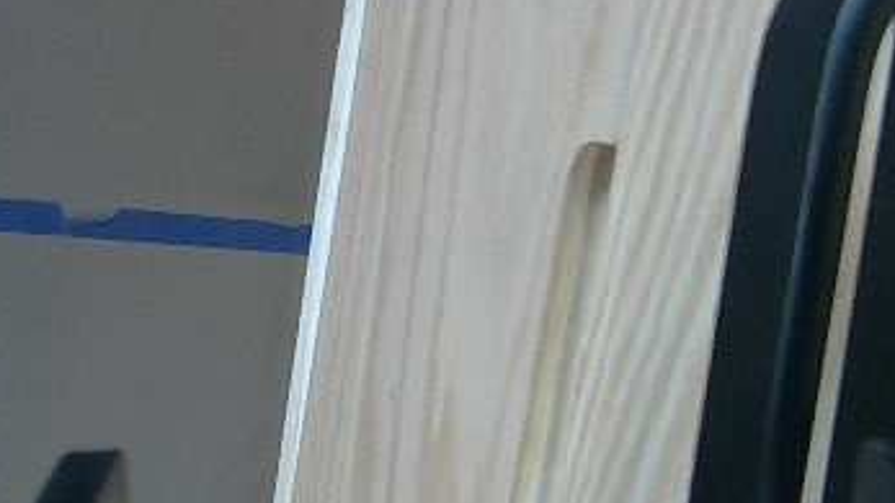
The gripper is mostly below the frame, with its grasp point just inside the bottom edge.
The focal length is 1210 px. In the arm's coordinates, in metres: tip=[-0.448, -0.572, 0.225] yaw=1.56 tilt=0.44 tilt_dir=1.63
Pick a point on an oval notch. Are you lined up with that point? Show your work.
Oval notch: pixel (550, 426)
Spot straight below the gripper: (143, 205)
Gap right in the image ≈ 0.051 m
Gap up in the image ≈ -0.026 m
Image right, in the arm's axes = (cos(yaw), sin(yaw)) = (cos(1.56), sin(1.56)) = (0.011, 1.000)
Image up, in the arm's axes = (-sin(yaw), cos(yaw)) = (-1.000, 0.011)
Move = gap right · image right + gap up · image up = 0.051 · (0.011, 1.000) + (-0.026) · (-1.000, 0.011) = (0.027, 0.051) m
Goal = tip + move = (-0.448, -0.572) + (0.027, 0.051) = (-0.421, -0.521) m
Distance to move = √(0.027² + 0.051²) = 0.058 m
Lined up (within 0.02 m)? 0.058 ≥ 0.02, so no
